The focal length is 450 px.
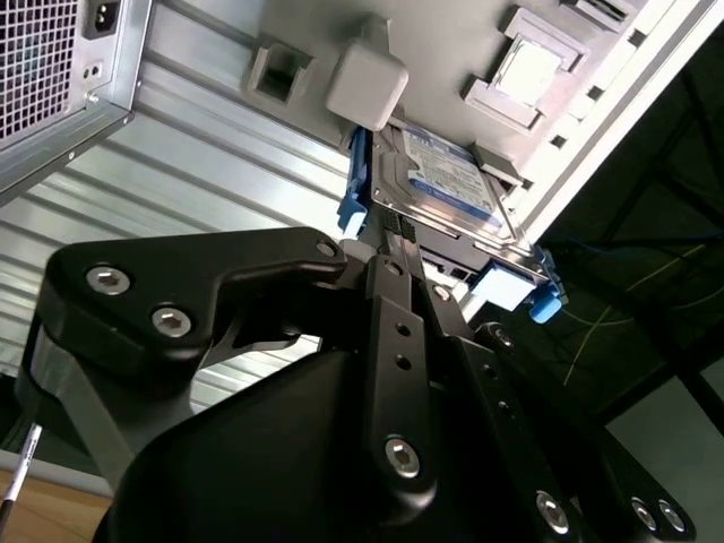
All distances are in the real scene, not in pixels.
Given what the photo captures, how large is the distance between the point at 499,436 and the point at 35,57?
27.1 cm

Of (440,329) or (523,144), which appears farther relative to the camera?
(523,144)

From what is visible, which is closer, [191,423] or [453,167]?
[191,423]

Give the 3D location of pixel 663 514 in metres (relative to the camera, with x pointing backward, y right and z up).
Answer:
(-0.081, 0.055, -0.045)

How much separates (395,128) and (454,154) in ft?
0.151

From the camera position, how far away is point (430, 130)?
0.331 meters

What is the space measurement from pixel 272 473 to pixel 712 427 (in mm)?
1820

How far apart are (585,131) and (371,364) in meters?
0.329

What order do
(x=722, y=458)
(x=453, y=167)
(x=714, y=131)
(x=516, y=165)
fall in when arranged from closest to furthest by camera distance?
(x=453, y=167) → (x=516, y=165) → (x=714, y=131) → (x=722, y=458)

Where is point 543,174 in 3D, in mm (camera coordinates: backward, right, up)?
(-356, 146, 76)

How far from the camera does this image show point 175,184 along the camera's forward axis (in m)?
0.370

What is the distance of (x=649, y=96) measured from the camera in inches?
12.59

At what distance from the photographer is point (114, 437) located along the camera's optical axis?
6.4 centimetres

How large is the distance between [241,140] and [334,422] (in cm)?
31.3

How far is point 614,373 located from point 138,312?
6.118 feet

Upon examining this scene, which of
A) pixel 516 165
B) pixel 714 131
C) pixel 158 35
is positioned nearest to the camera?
pixel 158 35

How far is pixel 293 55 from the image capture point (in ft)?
0.969

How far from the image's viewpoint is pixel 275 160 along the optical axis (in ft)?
1.167

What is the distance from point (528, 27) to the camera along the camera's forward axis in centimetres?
28.2

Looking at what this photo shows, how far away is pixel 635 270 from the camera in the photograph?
135.2 centimetres

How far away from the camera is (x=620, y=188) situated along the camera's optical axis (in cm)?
120.6

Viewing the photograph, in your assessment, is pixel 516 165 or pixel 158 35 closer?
pixel 158 35

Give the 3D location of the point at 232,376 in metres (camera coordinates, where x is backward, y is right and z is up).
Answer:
(-0.503, -0.144, -0.120)
